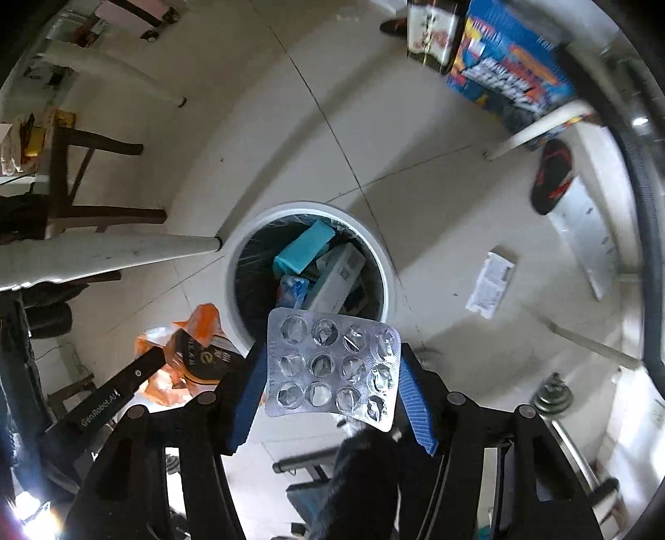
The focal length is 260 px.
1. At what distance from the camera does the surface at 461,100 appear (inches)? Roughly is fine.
~18 in
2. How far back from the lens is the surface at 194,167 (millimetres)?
~626 mm
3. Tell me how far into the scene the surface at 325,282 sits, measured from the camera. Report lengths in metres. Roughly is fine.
~0.37 m
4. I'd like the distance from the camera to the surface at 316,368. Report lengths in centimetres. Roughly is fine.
~12 cm
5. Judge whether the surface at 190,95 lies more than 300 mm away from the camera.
Yes
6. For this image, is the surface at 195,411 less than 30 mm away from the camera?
No
